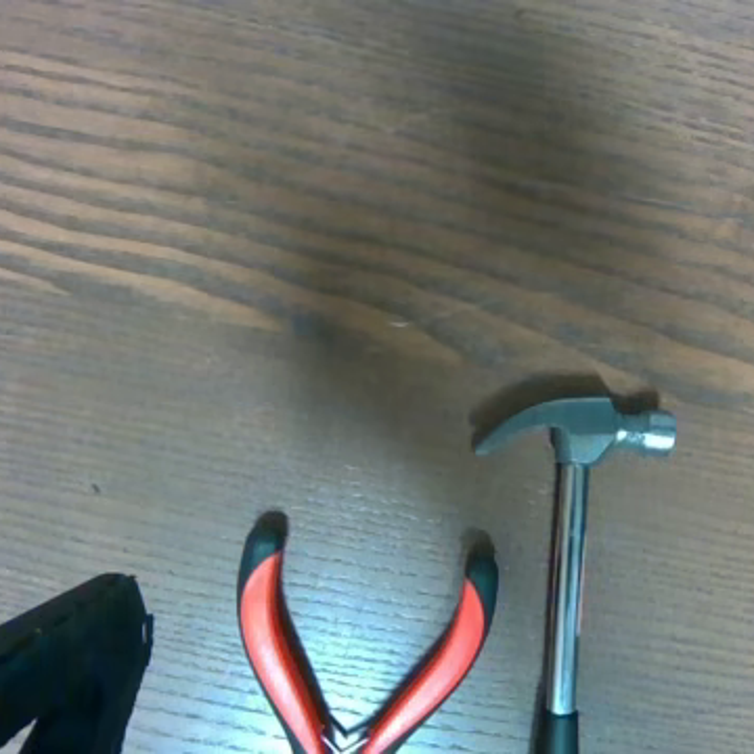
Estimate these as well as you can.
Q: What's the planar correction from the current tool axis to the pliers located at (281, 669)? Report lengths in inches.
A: You'd move 2.4 inches left and 4.0 inches down.
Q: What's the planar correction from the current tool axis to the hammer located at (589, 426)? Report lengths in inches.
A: Go 1.5 inches right and 1.7 inches down.
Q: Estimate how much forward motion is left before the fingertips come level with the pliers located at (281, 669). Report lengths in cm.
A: 7.8 centimetres more.
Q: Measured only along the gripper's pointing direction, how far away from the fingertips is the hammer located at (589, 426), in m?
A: It's 0.127 metres.
